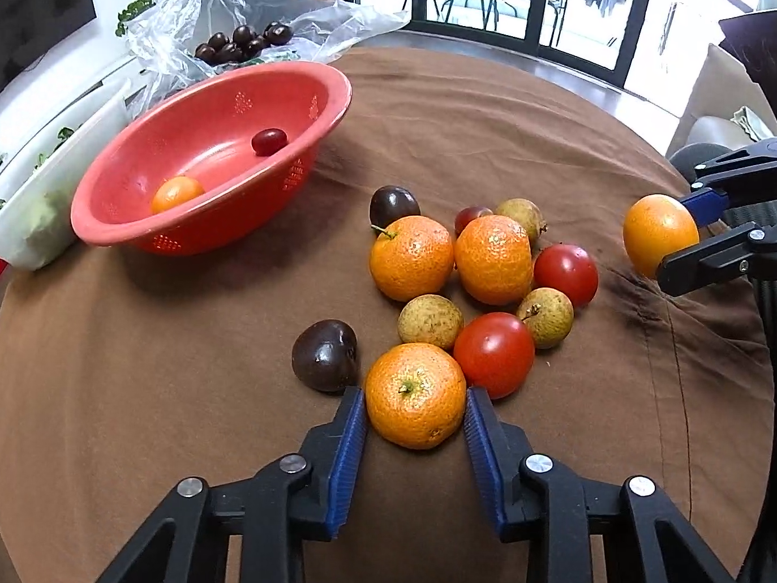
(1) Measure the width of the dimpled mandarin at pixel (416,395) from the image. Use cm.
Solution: 3.4
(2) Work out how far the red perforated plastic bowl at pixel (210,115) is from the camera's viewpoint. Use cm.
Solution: 21.9
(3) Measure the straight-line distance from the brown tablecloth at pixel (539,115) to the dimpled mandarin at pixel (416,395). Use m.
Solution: 0.287
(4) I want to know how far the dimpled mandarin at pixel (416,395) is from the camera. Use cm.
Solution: 11.1
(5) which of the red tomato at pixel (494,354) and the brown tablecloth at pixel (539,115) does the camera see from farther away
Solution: brown tablecloth
